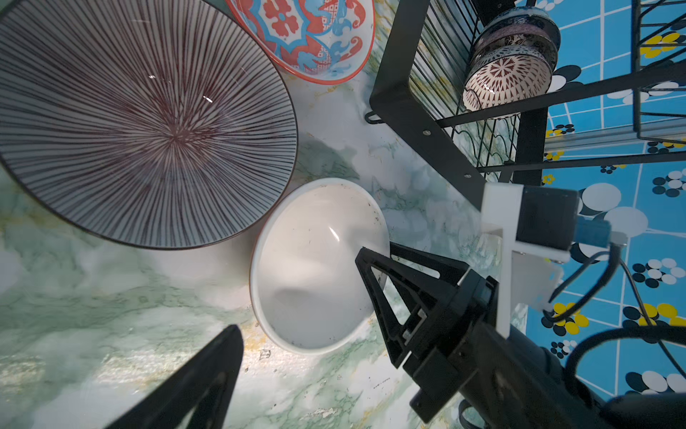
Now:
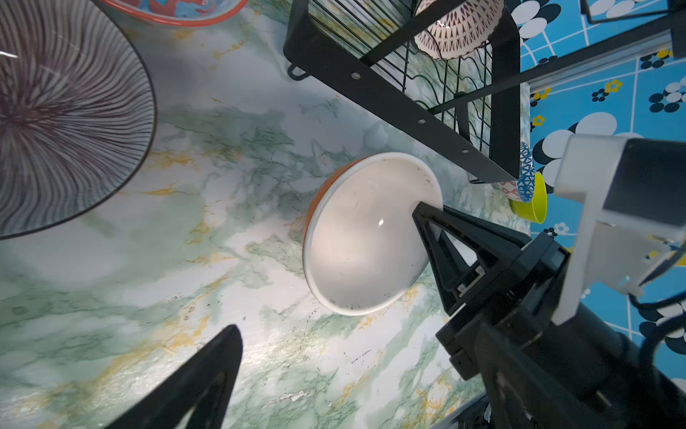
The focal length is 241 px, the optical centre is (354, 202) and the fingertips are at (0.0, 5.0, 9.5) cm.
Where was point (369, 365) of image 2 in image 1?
[387, 392]
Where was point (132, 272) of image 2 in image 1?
[225, 277]
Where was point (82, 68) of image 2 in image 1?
[236, 103]
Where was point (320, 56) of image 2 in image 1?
[401, 111]
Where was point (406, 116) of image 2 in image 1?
[456, 170]
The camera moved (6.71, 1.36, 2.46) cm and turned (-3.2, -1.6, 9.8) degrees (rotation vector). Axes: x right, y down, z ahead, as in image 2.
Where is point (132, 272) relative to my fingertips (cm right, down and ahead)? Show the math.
Same point in image 1: (225, 277)
Lens distortion: small
With the camera's turn undone = (225, 277) rotated by (3.2, 1.6, -9.8) degrees = (249, 281)
Shift in x = 249 − 132 = 117 px
Pixels from centre = 249 − 354 = -105 px
Depth = (focal length × move right − pixels from centre × move ahead) ÷ shift = (241 × 6.71 − (-105) × 2.46) ÷ 117 = (1617.11 − (-258.3)) ÷ 117 = 1875.41 ÷ 117 = 16.0 cm
Right of the camera ≈ -14.8 cm
Down from the camera ≈ 4.4 cm
Offset = (right, down, depth) − fingertips = (-14.8, 4.4, 16.0) − (0.0, 5.0, 9.5) = (-14.8, -0.6, 6.5) cm
Would the fingertips close on that exact spot? no
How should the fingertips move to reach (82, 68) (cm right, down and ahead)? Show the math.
Same point in image 1: (236, 103)
Lens distortion: small
With the camera's turn undone = (236, 103) rotated by (3.2, 1.6, -9.8) degrees = (225, 110)
Shift in x = 225 − 82 = 143 px
Pixels from centre = 225 − 354 = -129 px
Depth = (focal length × move right − pixels from centre × move ahead) ÷ shift = (241 × 6.71 − (-129) × 2.46) ÷ 143 = (1617.11 − (-317.34)) ÷ 143 = 1934.45 ÷ 143 = 13.5 cm
Right of the camera ≈ -15.4 cm
Down from the camera ≈ -7.0 cm
Offset = (right, down, depth) − fingertips = (-15.4, -7.0, 13.5) − (0.0, 5.0, 9.5) = (-15.4, -12.0, 4.0) cm
Would the fingertips close on that exact spot? no
